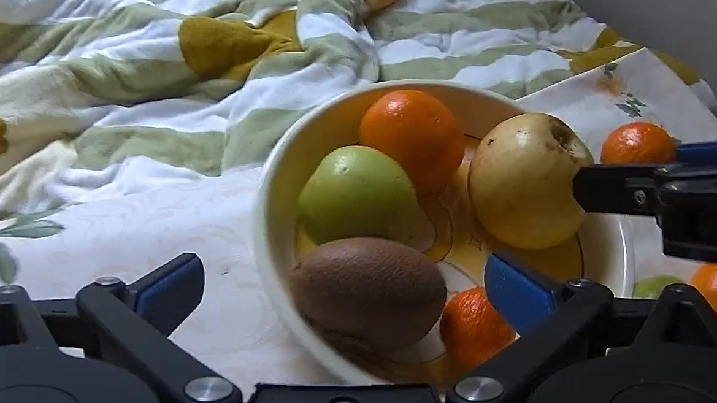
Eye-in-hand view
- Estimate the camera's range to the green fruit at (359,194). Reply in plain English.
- The estimated depth of the green fruit at (359,194) from the camera is 19.9 cm.
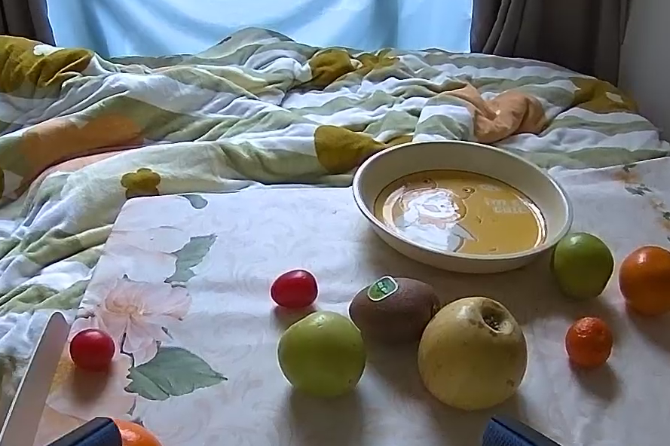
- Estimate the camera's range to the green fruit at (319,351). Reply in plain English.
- The estimated depth of the green fruit at (319,351) from the camera is 33.7 cm.
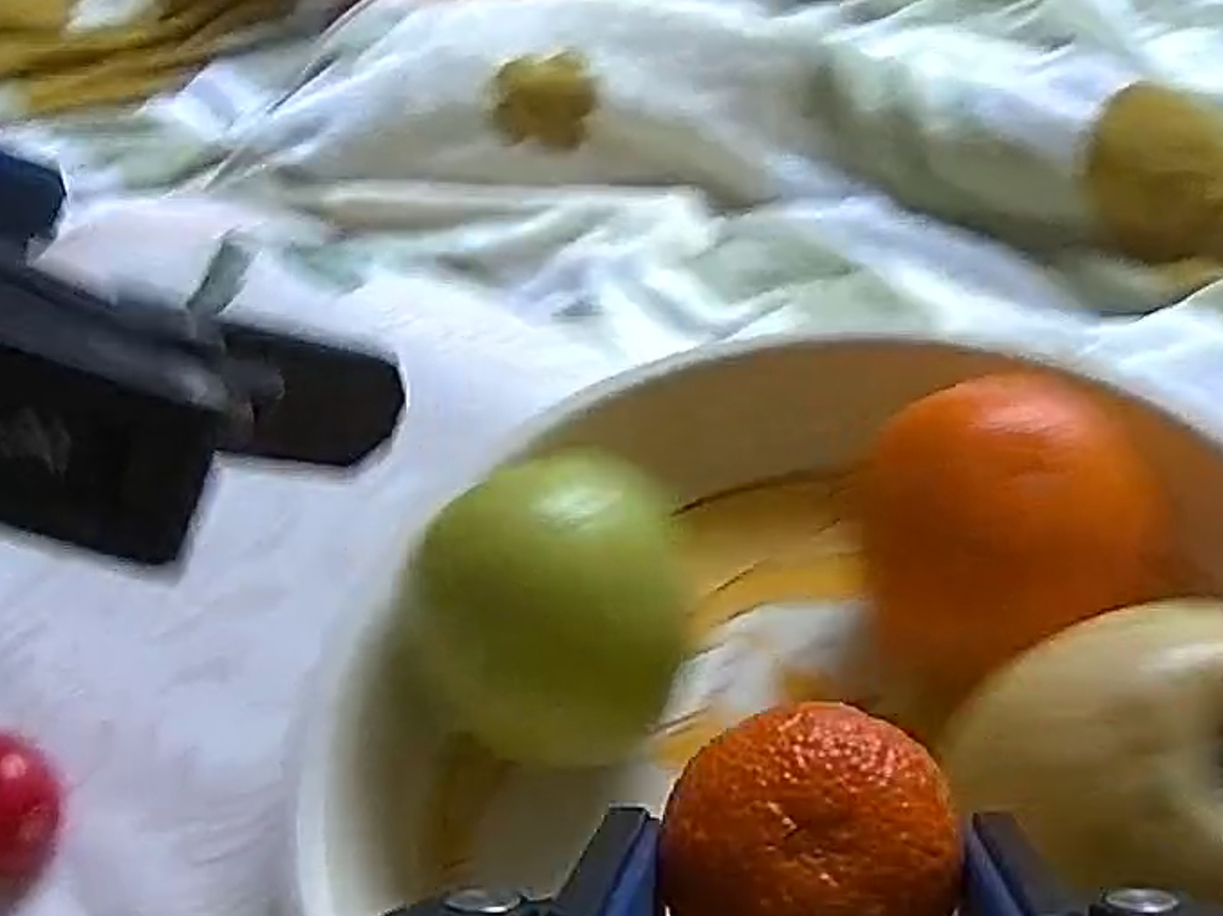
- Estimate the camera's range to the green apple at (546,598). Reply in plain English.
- The estimated depth of the green apple at (546,598) from the camera is 21.1 cm.
